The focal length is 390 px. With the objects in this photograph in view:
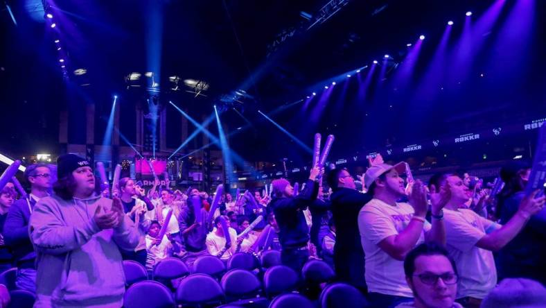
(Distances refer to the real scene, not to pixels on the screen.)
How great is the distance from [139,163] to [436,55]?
53.7 ft

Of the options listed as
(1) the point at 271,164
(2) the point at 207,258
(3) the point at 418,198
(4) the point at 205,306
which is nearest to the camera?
(3) the point at 418,198

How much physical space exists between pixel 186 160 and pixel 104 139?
17.3 feet

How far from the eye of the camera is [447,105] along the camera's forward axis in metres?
16.4

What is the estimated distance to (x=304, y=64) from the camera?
16.4m

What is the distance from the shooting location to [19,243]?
116 inches

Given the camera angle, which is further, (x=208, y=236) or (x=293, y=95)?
(x=293, y=95)

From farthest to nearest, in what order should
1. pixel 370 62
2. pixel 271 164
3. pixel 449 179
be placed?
pixel 271 164 > pixel 370 62 > pixel 449 179

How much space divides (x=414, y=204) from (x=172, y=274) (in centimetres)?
401

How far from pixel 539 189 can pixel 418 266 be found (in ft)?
3.60

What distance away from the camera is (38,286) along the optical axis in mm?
2051

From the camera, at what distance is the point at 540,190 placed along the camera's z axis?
231cm

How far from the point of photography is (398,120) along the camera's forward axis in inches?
728

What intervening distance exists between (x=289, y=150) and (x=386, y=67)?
1025 centimetres

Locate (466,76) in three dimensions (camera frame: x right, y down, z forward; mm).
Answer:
(7560, -3016, 15031)

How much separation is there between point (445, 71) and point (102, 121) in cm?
2011

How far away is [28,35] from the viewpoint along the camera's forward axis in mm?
13789

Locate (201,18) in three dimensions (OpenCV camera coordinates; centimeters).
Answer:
(-269, -508, 1445)

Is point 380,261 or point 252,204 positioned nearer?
point 380,261

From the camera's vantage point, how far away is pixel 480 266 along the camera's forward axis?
102 inches

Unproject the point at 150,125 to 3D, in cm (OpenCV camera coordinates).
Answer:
(-778, -183, 2450)

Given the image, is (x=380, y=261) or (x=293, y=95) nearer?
(x=380, y=261)

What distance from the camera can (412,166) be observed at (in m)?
17.5
